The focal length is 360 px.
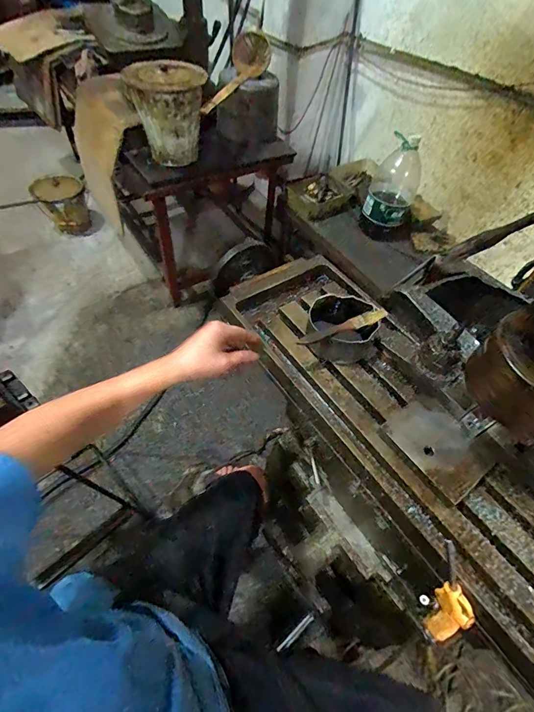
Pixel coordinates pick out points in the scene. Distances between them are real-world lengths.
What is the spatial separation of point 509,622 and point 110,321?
177.6cm

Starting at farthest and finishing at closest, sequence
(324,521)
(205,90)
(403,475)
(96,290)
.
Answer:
(96,290)
(205,90)
(324,521)
(403,475)

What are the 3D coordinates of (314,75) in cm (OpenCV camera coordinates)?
(22.9, -136.1, 175.5)

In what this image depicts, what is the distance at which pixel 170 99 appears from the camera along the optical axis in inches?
43.28

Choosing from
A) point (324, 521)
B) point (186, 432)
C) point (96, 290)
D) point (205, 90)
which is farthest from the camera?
point (96, 290)

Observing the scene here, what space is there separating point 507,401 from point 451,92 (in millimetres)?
1504

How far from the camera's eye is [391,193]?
4.719ft

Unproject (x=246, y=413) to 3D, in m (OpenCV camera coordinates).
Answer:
(-0.085, 0.234, 1.468)

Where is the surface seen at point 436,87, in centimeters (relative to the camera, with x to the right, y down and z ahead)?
(67.8, -107.3, 144.5)

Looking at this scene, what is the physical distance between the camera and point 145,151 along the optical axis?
130.7cm

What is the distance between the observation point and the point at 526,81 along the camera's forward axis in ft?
3.96

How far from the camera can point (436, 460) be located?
1.575 feet

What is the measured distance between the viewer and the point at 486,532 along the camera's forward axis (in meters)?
0.45

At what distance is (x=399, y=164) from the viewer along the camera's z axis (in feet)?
4.30

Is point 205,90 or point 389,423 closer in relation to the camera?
point 389,423

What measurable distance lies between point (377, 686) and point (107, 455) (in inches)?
43.08

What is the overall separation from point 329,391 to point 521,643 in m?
0.35

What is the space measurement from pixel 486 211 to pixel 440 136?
37.1 centimetres

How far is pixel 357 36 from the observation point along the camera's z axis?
1.64m

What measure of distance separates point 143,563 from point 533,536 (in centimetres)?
53.4

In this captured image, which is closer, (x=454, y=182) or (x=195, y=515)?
(x=195, y=515)

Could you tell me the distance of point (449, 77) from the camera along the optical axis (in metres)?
1.39

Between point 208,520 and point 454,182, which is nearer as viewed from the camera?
point 208,520
